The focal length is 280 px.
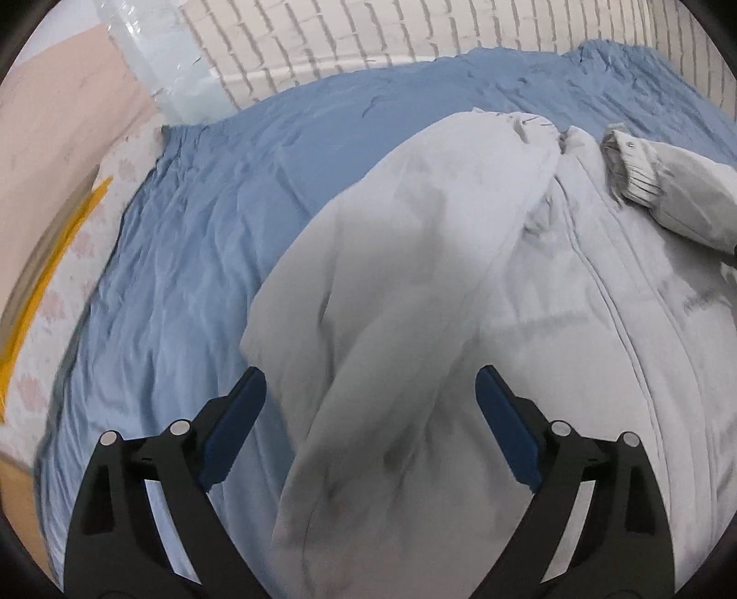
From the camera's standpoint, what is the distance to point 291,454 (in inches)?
7.07

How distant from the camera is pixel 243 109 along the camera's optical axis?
2.510 ft

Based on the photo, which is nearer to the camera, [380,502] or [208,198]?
[380,502]

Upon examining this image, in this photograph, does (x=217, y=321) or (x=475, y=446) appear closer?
(x=475, y=446)

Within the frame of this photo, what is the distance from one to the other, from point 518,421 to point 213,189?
59.6 centimetres

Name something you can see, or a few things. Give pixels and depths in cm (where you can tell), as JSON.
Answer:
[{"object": "pale grey jacket", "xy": [530, 322], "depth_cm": 16.3}, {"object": "blue sheet", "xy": [193, 258], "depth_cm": 36.2}, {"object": "white brick wall", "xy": [369, 41]}, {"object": "ribbed cuff", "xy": [631, 170]}]

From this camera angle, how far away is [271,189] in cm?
39.1

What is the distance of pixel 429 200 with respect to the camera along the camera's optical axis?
170 millimetres

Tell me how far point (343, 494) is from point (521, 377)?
12.7cm

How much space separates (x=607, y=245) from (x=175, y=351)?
1.441 ft

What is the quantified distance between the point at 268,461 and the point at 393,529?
0.108 m

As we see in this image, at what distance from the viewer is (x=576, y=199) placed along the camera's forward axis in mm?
181

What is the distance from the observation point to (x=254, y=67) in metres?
0.651

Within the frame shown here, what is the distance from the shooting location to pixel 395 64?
2.186 ft

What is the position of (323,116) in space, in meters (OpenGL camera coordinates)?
(-0.093, 0.384, -0.510)

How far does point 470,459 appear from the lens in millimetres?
134

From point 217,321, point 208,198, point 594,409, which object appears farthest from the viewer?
point 208,198

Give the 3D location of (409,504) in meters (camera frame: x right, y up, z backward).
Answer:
(0.025, -0.119, -0.131)
